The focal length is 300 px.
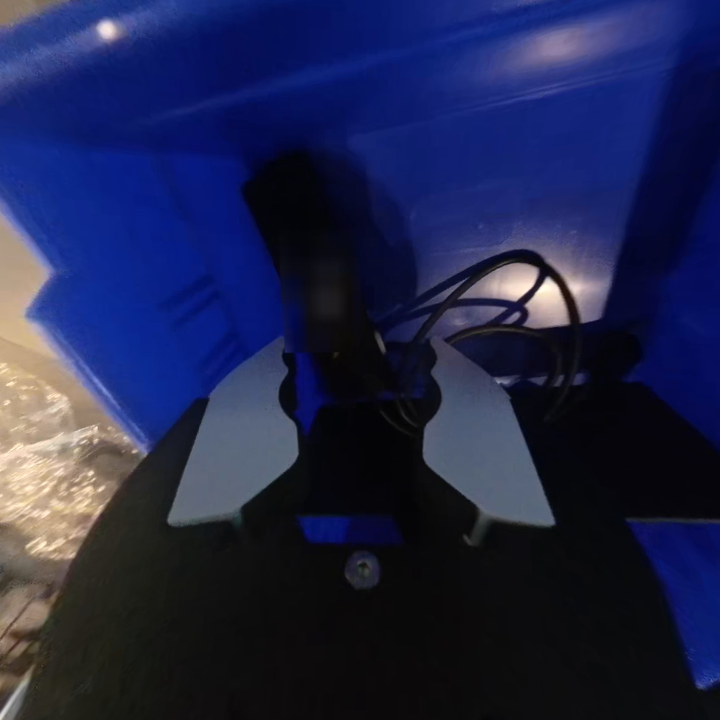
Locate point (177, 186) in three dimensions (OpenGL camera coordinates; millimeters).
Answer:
(-59, 56, -98)

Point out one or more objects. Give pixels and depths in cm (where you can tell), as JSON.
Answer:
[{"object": "blue bin", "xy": [467, 175], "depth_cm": 12.5}, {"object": "blurred black hub", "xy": [311, 265]}]

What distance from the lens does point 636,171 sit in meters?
0.118

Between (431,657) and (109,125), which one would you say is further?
(109,125)

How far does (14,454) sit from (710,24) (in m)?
0.451

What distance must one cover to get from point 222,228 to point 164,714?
0.422 ft

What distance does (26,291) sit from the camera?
183 mm

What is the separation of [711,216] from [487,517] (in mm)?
149

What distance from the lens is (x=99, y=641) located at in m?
0.045

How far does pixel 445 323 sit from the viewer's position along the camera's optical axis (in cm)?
16.6

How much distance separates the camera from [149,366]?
90 mm

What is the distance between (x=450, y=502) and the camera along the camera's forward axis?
68 mm

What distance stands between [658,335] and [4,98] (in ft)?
0.735

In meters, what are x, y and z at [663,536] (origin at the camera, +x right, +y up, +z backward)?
(0.161, -0.094, -0.160)

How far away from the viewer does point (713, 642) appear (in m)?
0.142

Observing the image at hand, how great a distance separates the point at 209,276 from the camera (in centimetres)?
11.2

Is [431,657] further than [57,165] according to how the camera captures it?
No
